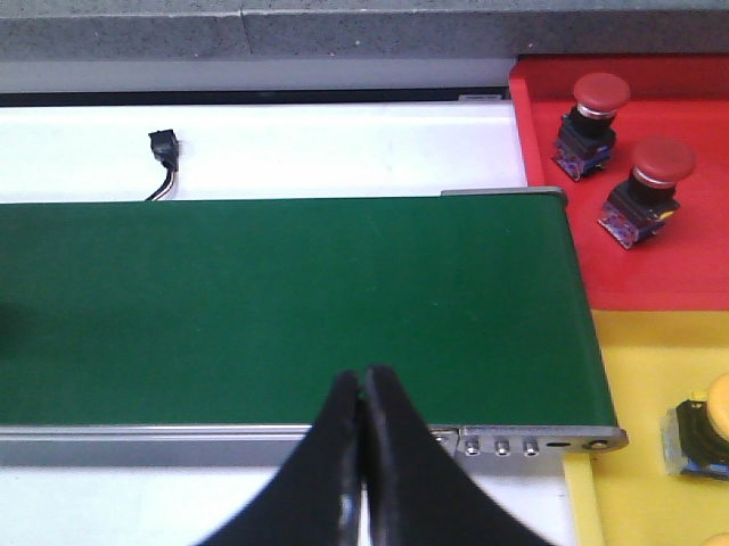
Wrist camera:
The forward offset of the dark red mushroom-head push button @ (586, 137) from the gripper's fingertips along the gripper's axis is 32.6 cm.
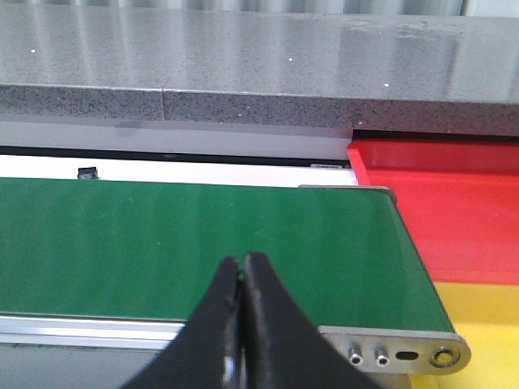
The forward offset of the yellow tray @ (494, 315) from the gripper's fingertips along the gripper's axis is 17.7 cm.
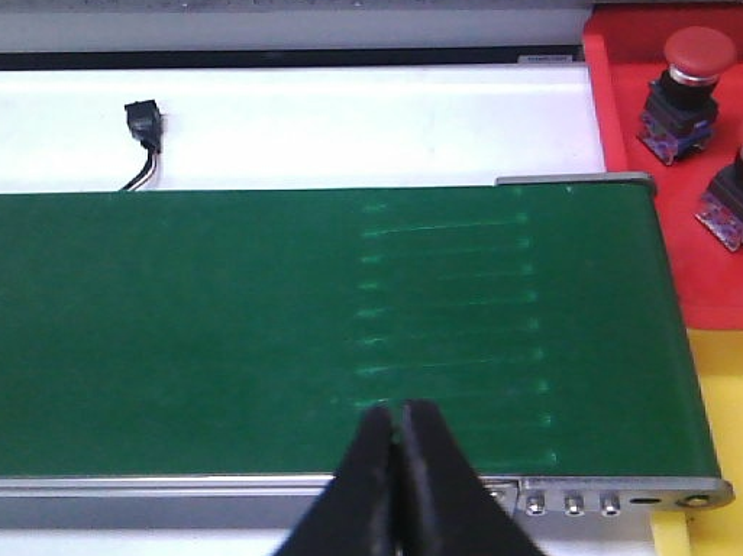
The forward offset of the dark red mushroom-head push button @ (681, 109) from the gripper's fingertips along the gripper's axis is 32.6 cm.
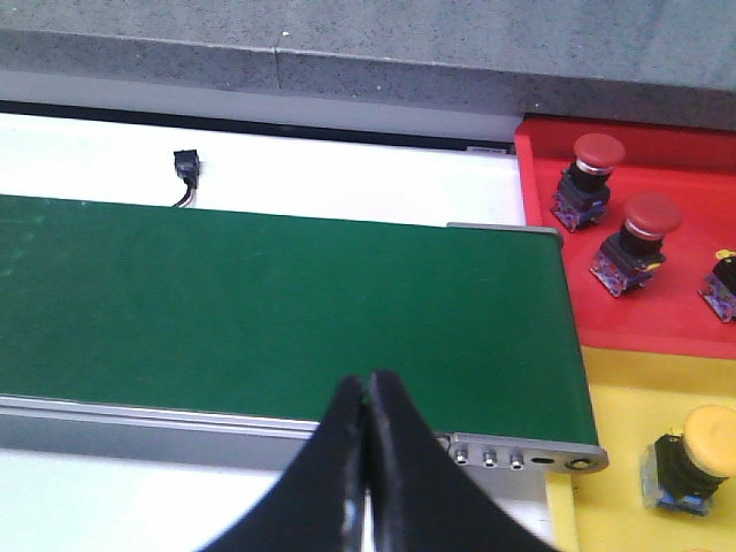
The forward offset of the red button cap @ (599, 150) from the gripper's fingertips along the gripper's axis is 33.7 cm.
